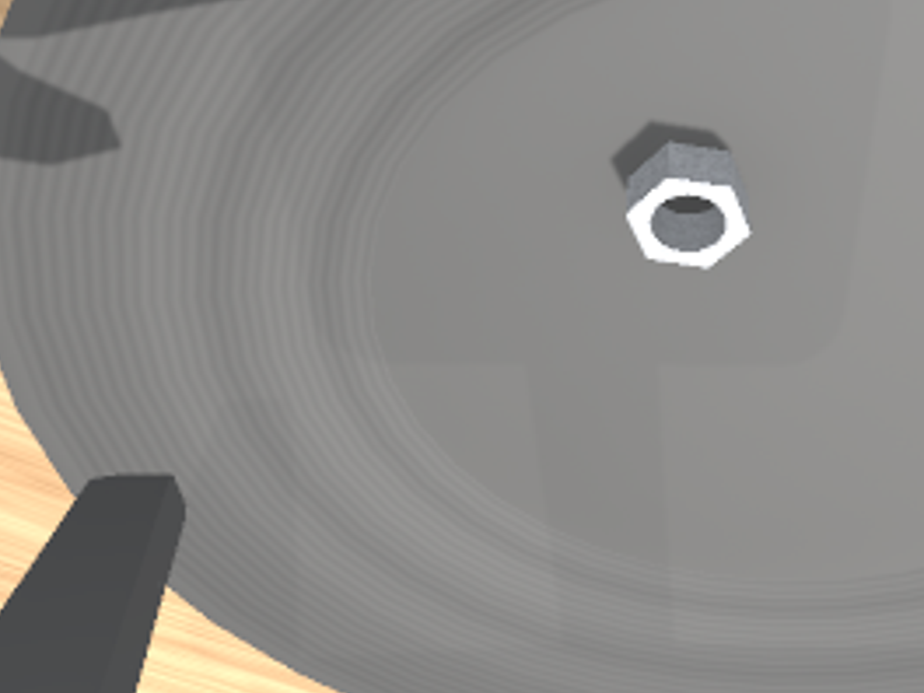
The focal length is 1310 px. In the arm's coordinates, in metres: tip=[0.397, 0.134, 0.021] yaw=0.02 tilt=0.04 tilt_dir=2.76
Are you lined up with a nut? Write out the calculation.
Nut: pixel (687, 229)
Going straight down, the gripper lands at: (737, 220)
Offset right in the picture ≈ -0.005 m
Offset up in the picture ≈ -0.006 m
Picture right, in the arm's axes = (cos(yaw), sin(yaw)) = (cos(0.02), sin(0.02)) = (1.000, 0.020)
Picture up, in the arm's axes = (-sin(yaw), cos(yaw)) = (-0.020, 1.000)
Move = offset right * picture right + offset up * picture up = -0.005 * (1.000, 0.020) + (-0.006) * (-0.020, 1.000) = (-0.005, -0.006) m
Target = tip + move = (0.397, 0.134) + (-0.005, -0.006) = (0.392, 0.128) m
Distance to move = sqrt((-0.005)^2 + (-0.006)^2) = 0.008 m
Lined up (within 0.02 m)? 0.008 < 0.02, so yes
